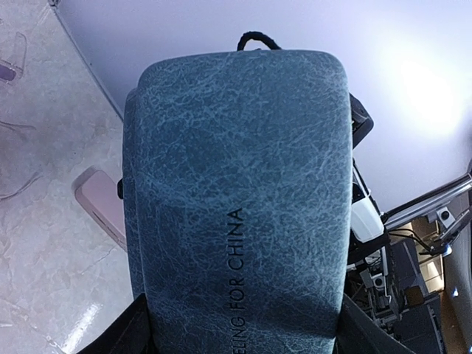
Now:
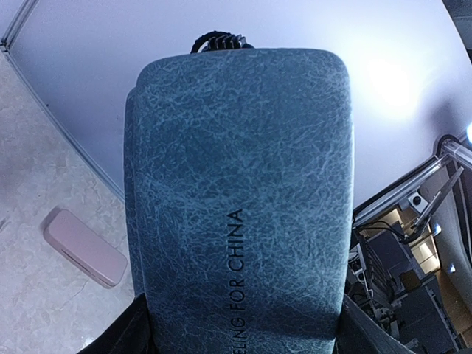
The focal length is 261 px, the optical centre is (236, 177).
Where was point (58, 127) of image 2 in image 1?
[101, 88]
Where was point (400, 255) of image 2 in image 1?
[409, 269]
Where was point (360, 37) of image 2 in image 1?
[417, 45]
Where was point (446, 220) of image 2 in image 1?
[458, 243]
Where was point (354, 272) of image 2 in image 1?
[371, 276]
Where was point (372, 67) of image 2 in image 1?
[424, 76]
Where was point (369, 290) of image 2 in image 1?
[388, 296]
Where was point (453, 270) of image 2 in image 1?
[456, 294]
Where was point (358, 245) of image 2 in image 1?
[382, 249]
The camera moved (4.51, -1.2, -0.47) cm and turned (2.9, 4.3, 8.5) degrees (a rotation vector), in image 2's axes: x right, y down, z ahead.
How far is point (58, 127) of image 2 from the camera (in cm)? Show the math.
Same point in image 1: (101, 88)
Lens distortion: too large to triangulate
Depth by eye ≈ 52.1 cm
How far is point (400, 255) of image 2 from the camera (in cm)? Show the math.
Same point in image 1: (409, 269)
Lens distortion: too large to triangulate
Depth by eye ≈ 323.1 cm
